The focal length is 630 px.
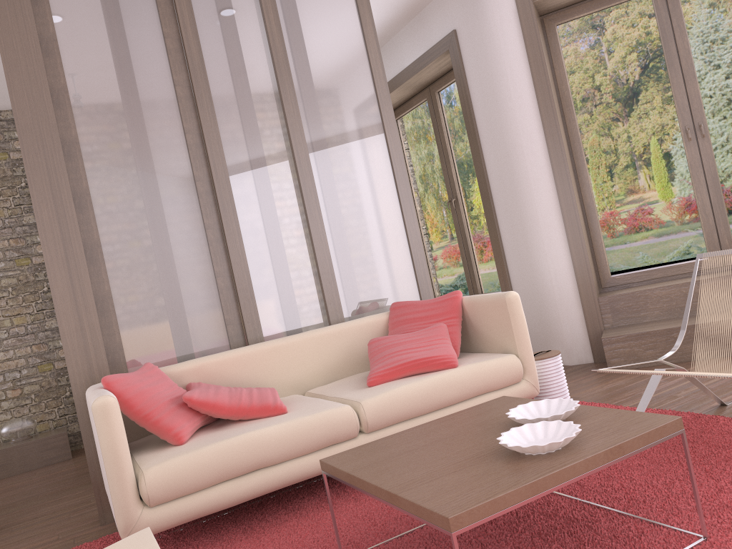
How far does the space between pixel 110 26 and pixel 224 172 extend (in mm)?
1073

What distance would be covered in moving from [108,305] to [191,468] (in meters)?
1.39

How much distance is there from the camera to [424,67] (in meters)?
5.79

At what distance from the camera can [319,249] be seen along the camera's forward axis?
4084 millimetres

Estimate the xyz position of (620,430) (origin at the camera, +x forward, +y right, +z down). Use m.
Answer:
(1.88, 0.76, 0.46)

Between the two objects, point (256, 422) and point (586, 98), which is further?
point (586, 98)

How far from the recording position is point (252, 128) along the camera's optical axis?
13.2 ft

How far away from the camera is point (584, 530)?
2.12 meters

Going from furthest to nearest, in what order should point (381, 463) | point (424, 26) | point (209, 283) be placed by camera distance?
point (424, 26) > point (209, 283) > point (381, 463)

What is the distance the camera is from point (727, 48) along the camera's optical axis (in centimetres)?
462

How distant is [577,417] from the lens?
6.92 feet

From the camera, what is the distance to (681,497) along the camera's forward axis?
2.20 metres

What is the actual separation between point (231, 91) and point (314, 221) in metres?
0.97

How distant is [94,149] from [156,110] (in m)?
0.44

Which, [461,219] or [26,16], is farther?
[461,219]

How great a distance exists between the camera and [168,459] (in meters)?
2.61

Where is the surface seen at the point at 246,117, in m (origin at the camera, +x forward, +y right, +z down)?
(4.02, -0.76, -1.00)

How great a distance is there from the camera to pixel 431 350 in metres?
3.35

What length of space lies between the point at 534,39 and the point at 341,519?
3.75 metres

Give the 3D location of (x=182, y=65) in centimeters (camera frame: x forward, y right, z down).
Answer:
(391, -113, -129)

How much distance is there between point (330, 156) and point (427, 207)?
2808mm

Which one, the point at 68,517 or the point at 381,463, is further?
the point at 68,517

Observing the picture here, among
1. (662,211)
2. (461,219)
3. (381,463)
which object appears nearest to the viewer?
(381,463)
